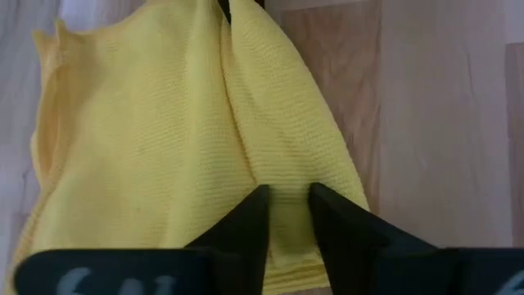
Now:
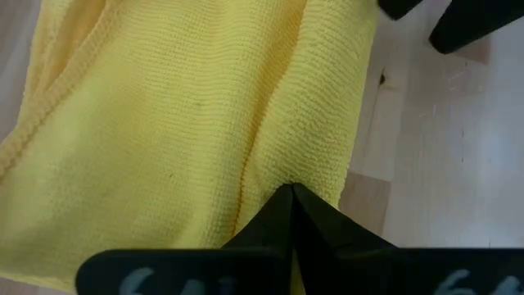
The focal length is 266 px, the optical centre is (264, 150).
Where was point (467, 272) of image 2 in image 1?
on the gripper
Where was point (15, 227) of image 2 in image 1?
[90, 126]
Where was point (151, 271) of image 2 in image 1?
on the gripper
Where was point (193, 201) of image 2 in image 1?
[185, 78]
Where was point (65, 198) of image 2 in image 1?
[111, 102]
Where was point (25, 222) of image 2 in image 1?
[94, 122]
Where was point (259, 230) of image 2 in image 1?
on the gripper
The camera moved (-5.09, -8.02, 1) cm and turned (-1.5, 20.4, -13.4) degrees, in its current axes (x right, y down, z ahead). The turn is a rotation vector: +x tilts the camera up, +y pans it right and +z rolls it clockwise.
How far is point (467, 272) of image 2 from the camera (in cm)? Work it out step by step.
Same point in image 1: it moves with the camera, so can't triangulate
Depth by eye ≈ 3.5 cm
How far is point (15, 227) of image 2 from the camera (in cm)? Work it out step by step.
Same point in image 1: (90, 126)
Lens distortion: small
Without the rotation = (90, 126) rotated by (1.5, -20.4, 13.4) degrees = (-79, 38)
Shift in y = 38 - 227 = -189 px
Pixels from centre = 38 - 150 = -112 px
Depth = (focal length · move down - pixels from centre · move ahead) / shift = (266 · (-8.02) - (-112) · 1) / (-189) = (-2133.32 - (-112)) / (-189) = -2021.32 / (-189) = 10.7 cm
